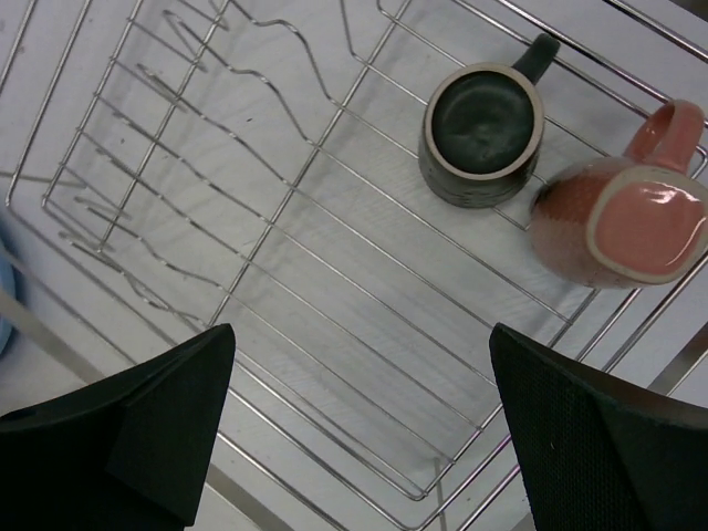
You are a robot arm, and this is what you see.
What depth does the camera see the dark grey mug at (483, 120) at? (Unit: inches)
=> Approximately 7.2 in
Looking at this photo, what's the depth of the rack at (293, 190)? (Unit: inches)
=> Approximately 12.2 in
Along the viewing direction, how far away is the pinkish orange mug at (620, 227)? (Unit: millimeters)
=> Approximately 166 mm
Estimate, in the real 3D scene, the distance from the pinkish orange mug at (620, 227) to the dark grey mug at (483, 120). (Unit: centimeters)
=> Approximately 6.9 cm
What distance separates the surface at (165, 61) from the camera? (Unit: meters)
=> Approximately 0.323 m
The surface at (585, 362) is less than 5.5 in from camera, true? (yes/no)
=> No
